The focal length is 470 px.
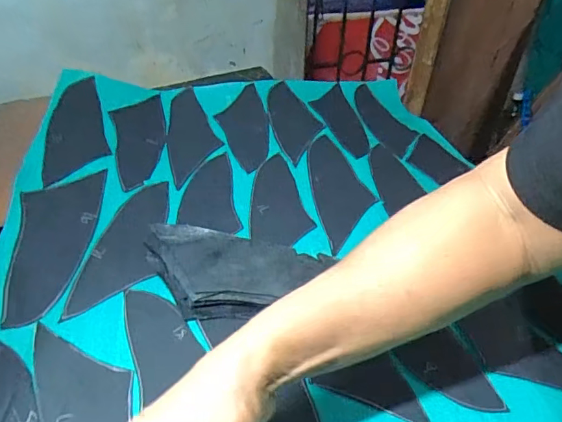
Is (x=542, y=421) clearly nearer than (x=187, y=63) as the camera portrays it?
Yes

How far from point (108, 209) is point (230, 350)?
12.05 inches

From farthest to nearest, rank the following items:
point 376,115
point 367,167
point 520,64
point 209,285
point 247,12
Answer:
point 520,64 > point 247,12 > point 376,115 > point 367,167 > point 209,285

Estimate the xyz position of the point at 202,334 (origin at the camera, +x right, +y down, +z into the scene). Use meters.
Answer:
(-0.071, 0.112, 0.429)

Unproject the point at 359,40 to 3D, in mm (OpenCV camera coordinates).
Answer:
(249, -542, 1510)

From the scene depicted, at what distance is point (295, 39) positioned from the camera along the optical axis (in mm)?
1369

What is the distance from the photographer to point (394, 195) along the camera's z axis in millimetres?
559

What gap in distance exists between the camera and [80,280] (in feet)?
1.512

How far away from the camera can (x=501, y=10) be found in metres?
1.118

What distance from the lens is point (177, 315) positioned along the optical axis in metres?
0.443

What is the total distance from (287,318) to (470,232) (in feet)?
0.427

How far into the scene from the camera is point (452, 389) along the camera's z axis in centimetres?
38.6

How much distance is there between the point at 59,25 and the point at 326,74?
33.23 inches

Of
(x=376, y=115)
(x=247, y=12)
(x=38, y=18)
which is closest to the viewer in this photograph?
(x=376, y=115)

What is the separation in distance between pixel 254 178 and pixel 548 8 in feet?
3.854

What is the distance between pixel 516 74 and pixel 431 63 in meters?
0.664

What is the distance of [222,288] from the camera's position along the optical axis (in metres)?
0.438

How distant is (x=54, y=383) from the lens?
390mm

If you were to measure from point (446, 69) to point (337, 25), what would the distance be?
1.510 ft

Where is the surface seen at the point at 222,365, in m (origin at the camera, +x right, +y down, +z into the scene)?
(-0.033, 0.089, 0.273)

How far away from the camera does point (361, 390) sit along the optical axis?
1.266 ft

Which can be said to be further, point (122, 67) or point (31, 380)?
point (122, 67)

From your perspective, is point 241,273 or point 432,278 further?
point 241,273
